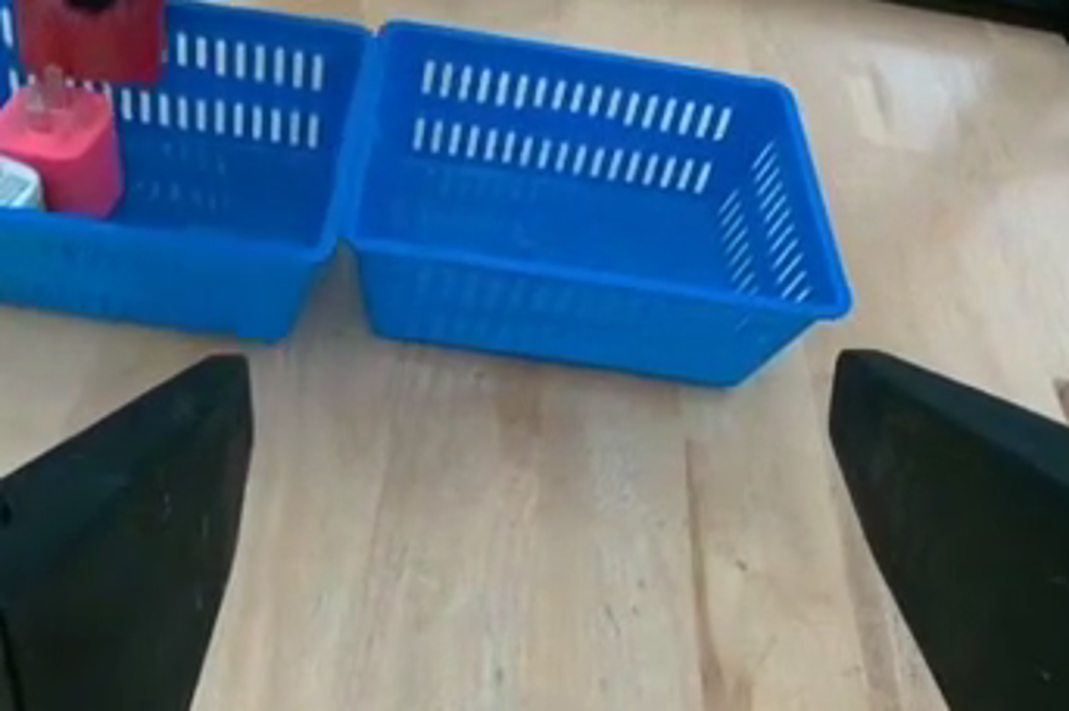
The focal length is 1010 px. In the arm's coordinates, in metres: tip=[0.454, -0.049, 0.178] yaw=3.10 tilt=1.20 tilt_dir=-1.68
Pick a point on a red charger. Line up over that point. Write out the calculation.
Red charger: at (51, 132)
Spot straight below the gripper: below the picture
Offset right in the picture ≈ -0.116 m
Offset up in the picture ≈ 0.184 m
Picture right, in the arm's axes = (cos(yaw), sin(yaw)) = (cos(3.10), sin(3.10)) = (-0.999, 0.042)
Picture up, in the arm's axes = (-sin(yaw), cos(yaw)) = (-0.042, -0.999)
Move = offset right × picture right + offset up × picture up = -0.116 × (-0.999, 0.042) + 0.184 × (-0.042, -0.999) = (0.108, -0.189) m
Target = tip + move = (0.454, -0.049) + (0.108, -0.189) = (0.562, -0.238) m
Distance to move = √(0.108² + (-0.189)²) = 0.218 m
Lined up before moving (within 0.02 m)? 0.218 ≥ 0.02, so no
